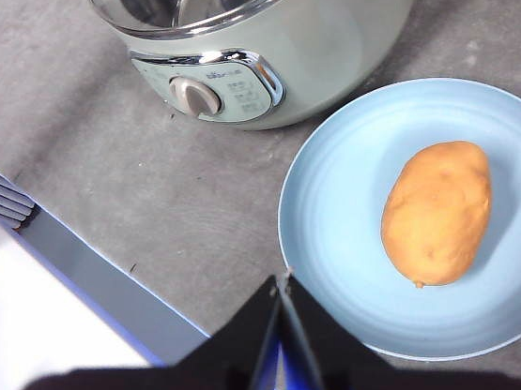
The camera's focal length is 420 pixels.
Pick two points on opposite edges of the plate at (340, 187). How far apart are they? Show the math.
True size ≈ 20.0 cm
Opposite edges: (426, 79), (426, 360)
Apparent size = 360 − 79 = 281 px
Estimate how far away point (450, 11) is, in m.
0.36
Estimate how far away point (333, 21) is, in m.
0.28
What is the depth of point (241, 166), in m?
0.38
